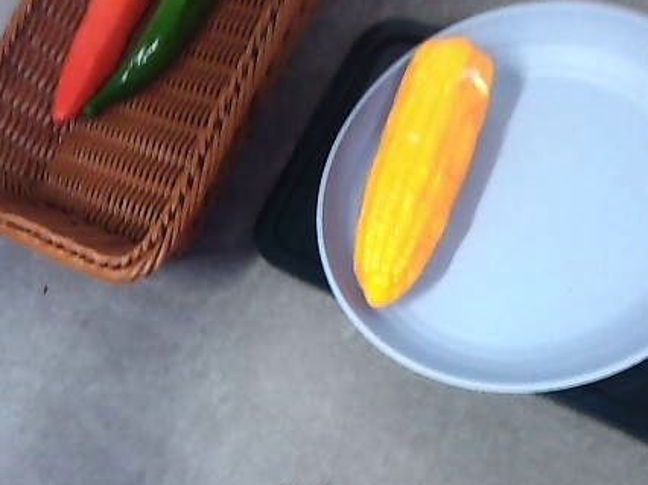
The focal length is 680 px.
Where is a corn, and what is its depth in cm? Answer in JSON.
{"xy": [422, 161], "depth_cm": 32.7}
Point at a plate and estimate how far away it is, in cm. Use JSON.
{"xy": [601, 224], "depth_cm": 33.0}
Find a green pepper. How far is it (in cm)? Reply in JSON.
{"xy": [186, 3], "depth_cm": 42.8}
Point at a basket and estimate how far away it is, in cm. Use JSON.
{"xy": [104, 193], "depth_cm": 44.7}
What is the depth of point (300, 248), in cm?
39.3
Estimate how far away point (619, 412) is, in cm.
30.8
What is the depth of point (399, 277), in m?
0.329
